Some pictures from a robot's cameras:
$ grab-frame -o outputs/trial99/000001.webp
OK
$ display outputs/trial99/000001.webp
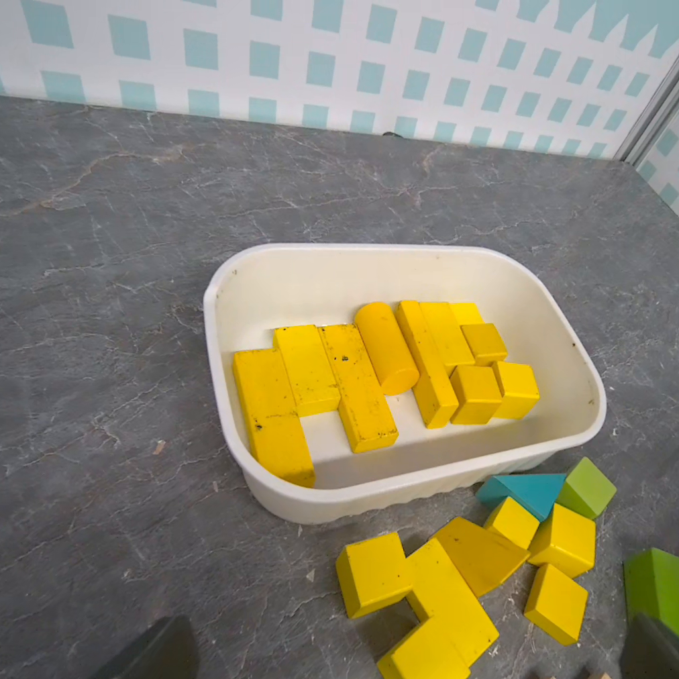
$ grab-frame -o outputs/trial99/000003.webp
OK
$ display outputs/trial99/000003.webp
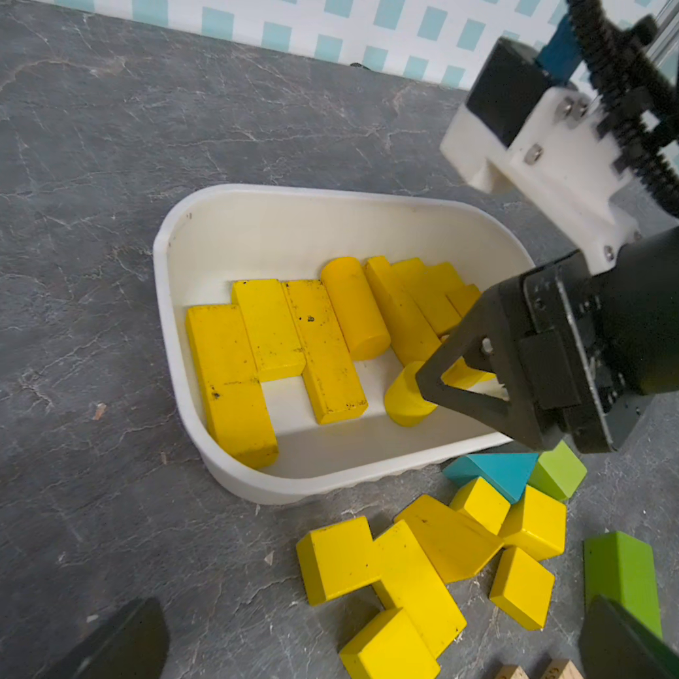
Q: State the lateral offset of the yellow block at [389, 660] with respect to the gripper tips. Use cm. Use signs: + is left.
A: -0.9
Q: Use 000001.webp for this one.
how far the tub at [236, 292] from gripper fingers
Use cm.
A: 23.0
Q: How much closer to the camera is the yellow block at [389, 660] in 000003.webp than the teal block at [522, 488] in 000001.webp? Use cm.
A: 9.3
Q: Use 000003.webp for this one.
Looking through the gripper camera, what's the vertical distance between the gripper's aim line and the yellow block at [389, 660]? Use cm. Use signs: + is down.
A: 10.3
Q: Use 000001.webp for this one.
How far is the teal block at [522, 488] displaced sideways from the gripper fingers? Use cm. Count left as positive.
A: -7.5
